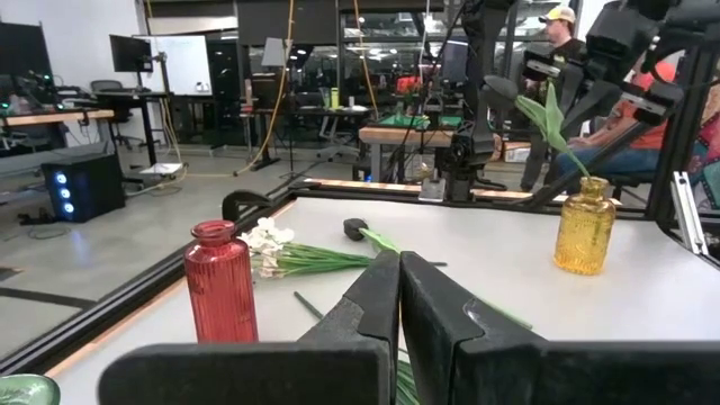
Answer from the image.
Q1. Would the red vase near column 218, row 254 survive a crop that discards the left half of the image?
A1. No.

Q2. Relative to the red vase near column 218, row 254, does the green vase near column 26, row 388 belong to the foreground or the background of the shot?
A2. The foreground.

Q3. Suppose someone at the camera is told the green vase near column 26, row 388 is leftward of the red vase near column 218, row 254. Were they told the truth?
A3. Yes.

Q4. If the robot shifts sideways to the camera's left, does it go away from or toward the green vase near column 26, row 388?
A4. Toward.

